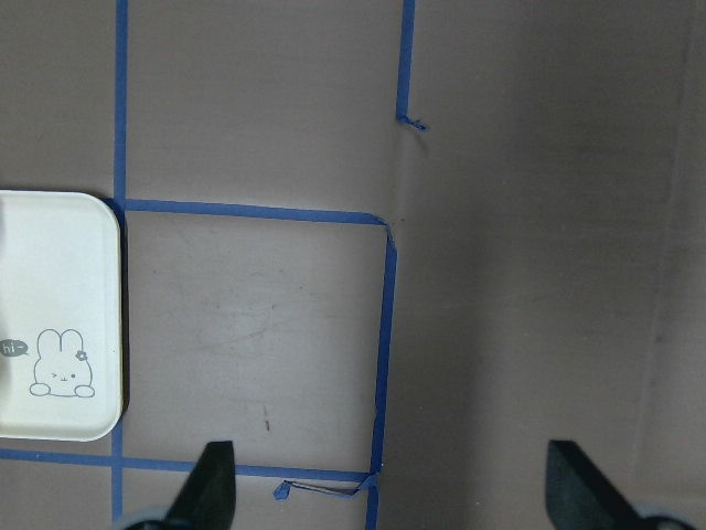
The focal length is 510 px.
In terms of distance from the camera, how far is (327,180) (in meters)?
0.442

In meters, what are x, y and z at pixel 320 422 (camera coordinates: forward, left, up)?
(0.469, 0.032, -0.142)

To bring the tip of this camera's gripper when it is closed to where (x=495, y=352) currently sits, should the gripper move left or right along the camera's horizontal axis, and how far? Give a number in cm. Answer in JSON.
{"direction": "right", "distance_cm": 11.3}

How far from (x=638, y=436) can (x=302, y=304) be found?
1.082 feet

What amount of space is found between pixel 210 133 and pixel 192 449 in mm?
287

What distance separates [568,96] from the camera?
432mm

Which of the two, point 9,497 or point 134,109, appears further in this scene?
point 9,497

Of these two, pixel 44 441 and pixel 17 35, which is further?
pixel 44 441

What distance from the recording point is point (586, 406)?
1.525ft

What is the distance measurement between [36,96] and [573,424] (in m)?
0.554

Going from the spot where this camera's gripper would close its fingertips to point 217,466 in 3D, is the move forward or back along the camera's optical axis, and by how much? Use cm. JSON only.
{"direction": "back", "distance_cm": 3.2}

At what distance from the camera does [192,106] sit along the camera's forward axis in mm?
436

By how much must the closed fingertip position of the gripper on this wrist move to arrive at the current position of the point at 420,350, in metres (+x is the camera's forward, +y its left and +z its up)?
(0.300, -0.046, -0.018)

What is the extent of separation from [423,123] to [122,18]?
0.267m

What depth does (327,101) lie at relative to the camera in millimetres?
434

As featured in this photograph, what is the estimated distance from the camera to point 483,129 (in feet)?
1.430

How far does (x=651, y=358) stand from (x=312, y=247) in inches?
12.57

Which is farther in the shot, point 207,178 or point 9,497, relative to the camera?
point 9,497

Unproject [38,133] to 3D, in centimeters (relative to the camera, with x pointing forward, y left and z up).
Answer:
(43.9, 27.4, 11.6)

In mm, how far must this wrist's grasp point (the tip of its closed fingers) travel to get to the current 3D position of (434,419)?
323

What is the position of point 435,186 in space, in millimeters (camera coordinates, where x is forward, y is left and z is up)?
(442, -69, 70)

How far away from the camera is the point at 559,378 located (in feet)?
1.515

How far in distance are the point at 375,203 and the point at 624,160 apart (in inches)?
8.53

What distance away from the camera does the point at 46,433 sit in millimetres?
471

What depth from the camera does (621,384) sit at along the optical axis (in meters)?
0.462
